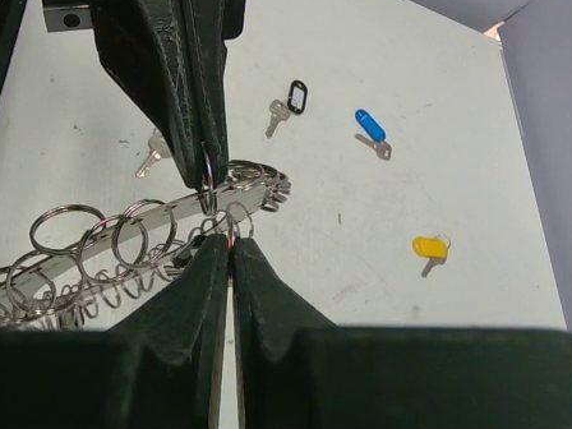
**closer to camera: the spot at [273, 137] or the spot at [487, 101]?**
The spot at [273, 137] is nearer.

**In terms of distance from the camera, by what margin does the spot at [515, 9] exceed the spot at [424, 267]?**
It's 26.7 centimeters farther away.

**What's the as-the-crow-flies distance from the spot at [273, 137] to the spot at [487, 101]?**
It's about 40.7 centimeters.

